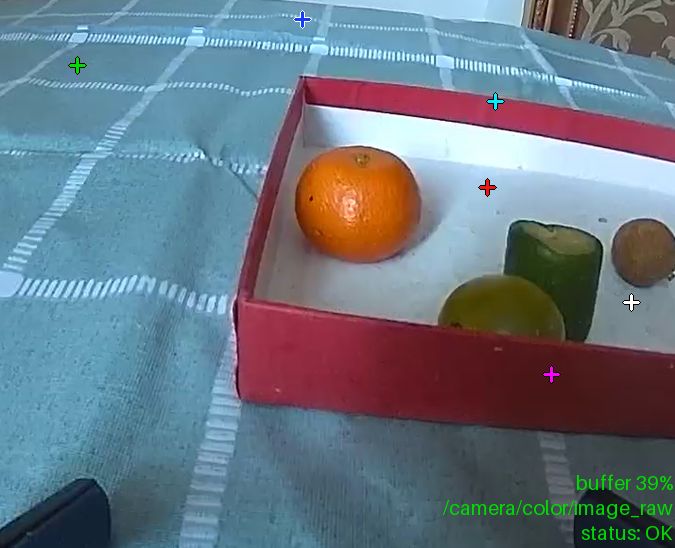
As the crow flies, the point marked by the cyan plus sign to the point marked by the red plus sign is 2 in.
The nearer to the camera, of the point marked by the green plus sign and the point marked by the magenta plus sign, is the point marked by the magenta plus sign.
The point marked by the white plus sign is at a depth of 10 in.
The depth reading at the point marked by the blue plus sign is 23 in.
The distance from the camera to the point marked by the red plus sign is 12 in.
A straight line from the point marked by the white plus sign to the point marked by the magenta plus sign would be 4 in long.
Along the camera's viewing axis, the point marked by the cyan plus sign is 13 in out.
